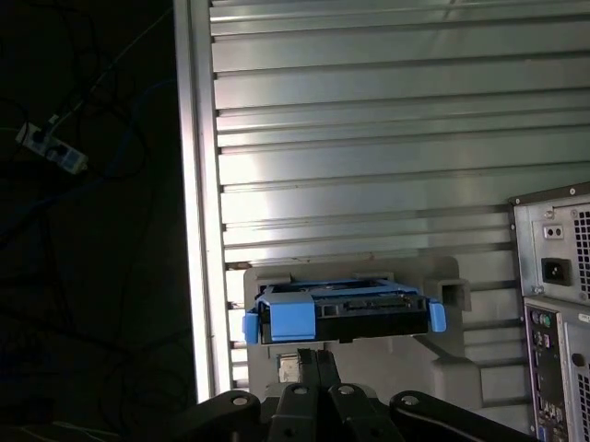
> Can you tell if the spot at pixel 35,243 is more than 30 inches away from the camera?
Yes.
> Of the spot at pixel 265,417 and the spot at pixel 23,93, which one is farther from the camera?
The spot at pixel 23,93.
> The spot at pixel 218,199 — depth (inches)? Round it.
15 inches.
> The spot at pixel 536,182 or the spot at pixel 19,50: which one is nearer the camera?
The spot at pixel 536,182.
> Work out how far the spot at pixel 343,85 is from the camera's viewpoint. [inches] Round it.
15 inches.
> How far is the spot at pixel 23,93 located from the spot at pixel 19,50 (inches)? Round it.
6 inches.
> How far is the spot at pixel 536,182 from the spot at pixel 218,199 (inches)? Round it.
13 inches.
